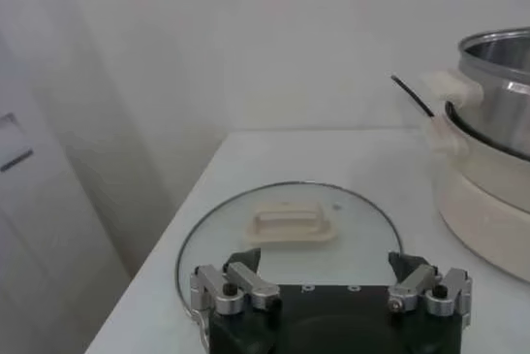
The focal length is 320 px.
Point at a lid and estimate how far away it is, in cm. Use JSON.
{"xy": [329, 255], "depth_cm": 40.2}
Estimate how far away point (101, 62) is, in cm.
65.2
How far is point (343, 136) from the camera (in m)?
0.677
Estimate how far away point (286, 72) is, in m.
0.647
